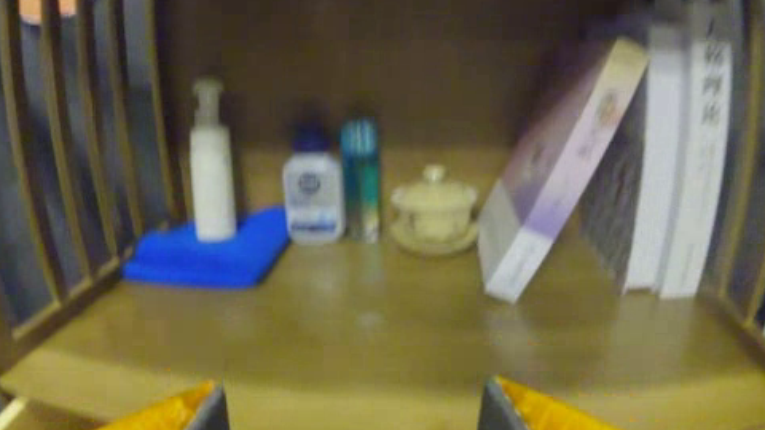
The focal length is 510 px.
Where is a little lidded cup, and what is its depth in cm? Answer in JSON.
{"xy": [434, 209], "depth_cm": 46.6}
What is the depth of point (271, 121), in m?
0.549
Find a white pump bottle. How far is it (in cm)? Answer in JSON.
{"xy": [211, 164], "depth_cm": 51.9}
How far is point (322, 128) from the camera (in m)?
0.534
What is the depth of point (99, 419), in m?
0.254
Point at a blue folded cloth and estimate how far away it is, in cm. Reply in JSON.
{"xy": [211, 255], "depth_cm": 45.5}
